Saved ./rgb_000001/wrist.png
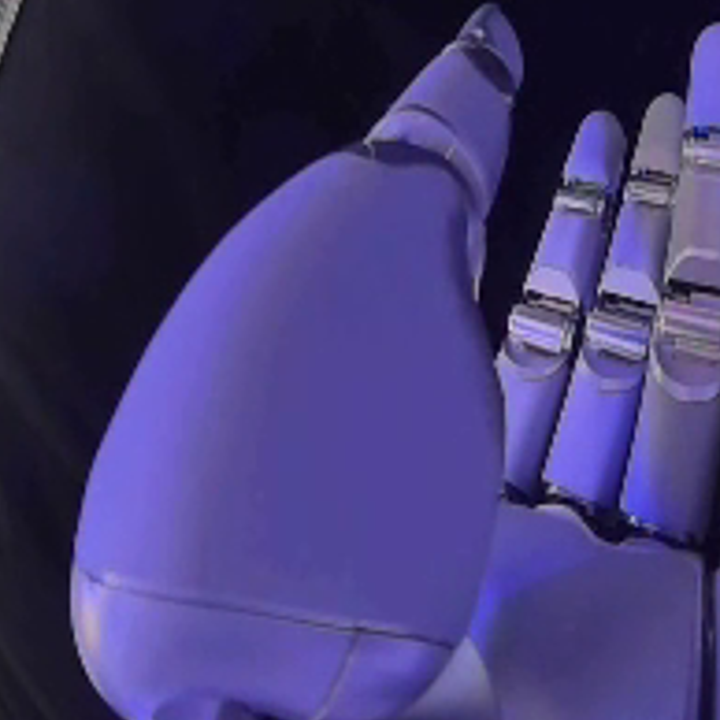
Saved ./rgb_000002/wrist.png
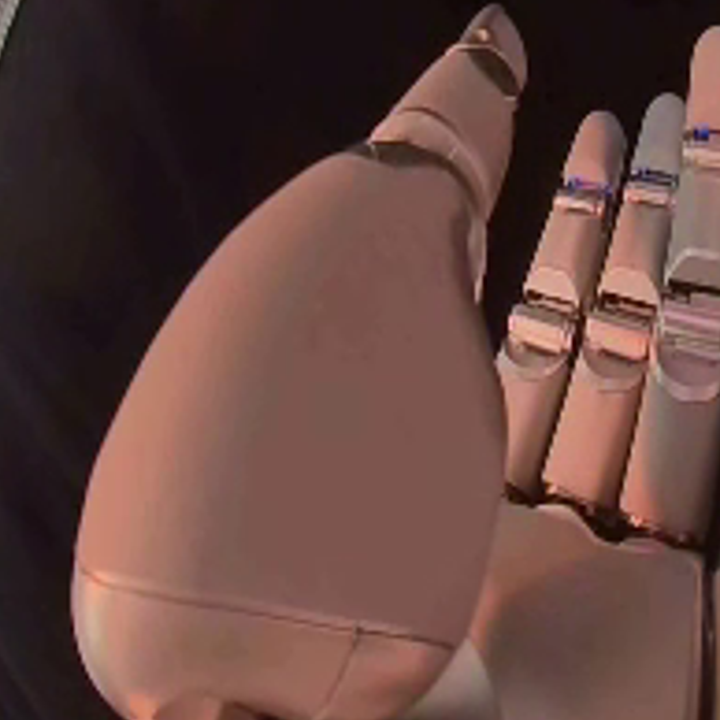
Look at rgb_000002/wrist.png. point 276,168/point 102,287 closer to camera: point 276,168
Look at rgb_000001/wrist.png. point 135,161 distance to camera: 843 mm
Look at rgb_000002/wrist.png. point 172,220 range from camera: 810 mm
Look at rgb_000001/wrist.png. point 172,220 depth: 813 mm
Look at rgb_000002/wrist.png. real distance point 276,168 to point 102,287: 419 mm
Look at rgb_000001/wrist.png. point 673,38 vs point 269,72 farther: point 269,72
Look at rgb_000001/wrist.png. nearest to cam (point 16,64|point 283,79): point 283,79
